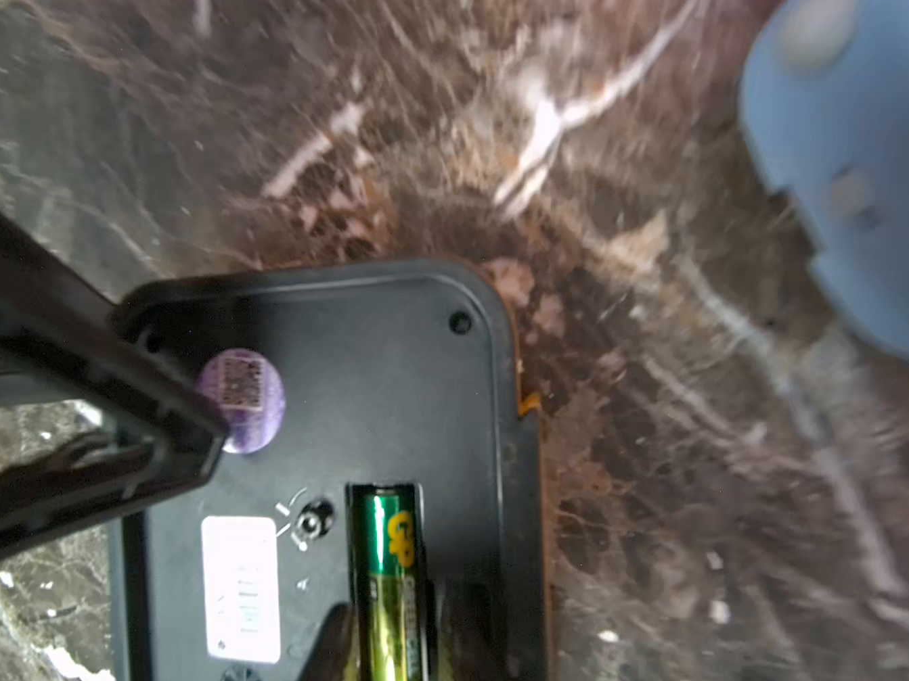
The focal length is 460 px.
Q: how much sideways and how much vertical for the gripper to target the alarm seen at x=383, y=380
A: 0.1 inches to the left; 1.5 inches up.
Q: Measure the gap from the fingertips to the battery seen at x=390, y=600.
A: 0.3 inches.
Q: From where this photo was taken, how far away is the alarm seen at x=383, y=380?
A: 4.0 inches.
